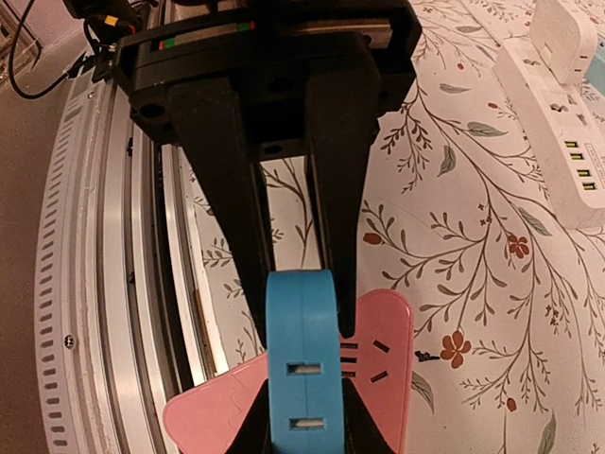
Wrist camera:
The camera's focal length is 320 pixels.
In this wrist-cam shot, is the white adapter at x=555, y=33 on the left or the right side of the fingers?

Right

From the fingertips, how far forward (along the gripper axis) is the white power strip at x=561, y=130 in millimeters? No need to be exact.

106 millimeters

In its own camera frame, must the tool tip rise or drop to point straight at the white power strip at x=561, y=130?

Up

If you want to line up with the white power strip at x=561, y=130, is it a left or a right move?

Right

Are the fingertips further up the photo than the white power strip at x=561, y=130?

No

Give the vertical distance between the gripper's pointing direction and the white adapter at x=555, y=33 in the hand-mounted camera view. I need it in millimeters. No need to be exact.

Up 148 millimeters

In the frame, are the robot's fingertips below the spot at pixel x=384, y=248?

Yes

